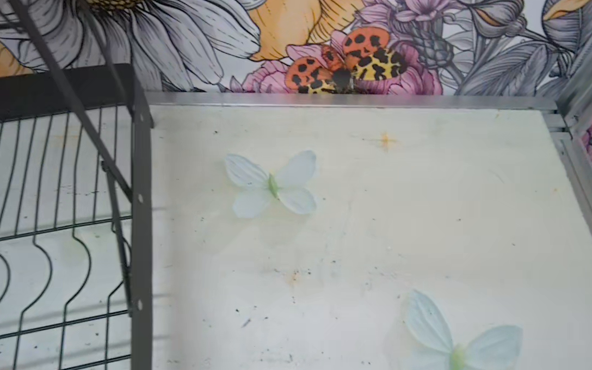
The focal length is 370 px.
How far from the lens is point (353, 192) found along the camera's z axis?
1.311 feet

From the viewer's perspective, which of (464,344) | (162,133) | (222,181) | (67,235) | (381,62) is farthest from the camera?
(381,62)

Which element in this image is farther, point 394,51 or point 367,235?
point 394,51

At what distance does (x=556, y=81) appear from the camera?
496 mm

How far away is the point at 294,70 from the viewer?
0.49m

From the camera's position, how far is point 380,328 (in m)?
0.32

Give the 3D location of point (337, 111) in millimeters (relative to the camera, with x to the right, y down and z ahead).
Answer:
(51, -81, 465)

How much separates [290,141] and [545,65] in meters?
0.34

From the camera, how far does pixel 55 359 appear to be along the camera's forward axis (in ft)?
0.91

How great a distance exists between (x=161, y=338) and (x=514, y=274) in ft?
1.11

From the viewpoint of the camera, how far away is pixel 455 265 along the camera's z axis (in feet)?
1.16

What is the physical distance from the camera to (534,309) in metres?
0.33

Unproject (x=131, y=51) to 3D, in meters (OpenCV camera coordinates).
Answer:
(-0.198, -0.147, 0.464)

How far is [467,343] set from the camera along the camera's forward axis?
311 millimetres

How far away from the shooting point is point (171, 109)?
0.46 m

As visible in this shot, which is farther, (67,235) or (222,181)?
(222,181)

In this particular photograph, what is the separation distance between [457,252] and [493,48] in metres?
0.25

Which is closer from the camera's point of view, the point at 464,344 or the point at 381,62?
the point at 464,344

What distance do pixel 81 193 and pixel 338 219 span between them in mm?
261

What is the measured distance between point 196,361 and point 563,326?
1.089 ft

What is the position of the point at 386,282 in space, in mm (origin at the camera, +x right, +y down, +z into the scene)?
(86, 89, 343)

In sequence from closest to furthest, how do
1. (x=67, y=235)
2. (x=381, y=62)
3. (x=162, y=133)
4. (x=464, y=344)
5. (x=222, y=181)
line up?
(x=464, y=344) → (x=67, y=235) → (x=222, y=181) → (x=162, y=133) → (x=381, y=62)

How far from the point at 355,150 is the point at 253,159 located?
11.8 cm
